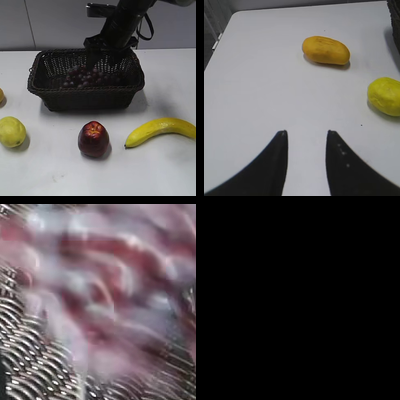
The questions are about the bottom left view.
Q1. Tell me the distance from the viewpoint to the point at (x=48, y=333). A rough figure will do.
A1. 26cm.

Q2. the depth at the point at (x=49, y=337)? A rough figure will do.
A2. 26cm.

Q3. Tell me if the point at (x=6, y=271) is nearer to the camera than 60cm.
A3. Yes.

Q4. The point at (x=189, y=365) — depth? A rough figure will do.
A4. 24cm.

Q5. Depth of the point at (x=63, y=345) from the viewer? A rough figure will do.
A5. 25cm.

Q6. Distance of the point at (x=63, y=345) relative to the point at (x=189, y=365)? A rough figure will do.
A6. 8cm.

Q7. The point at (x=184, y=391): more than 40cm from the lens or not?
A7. No.

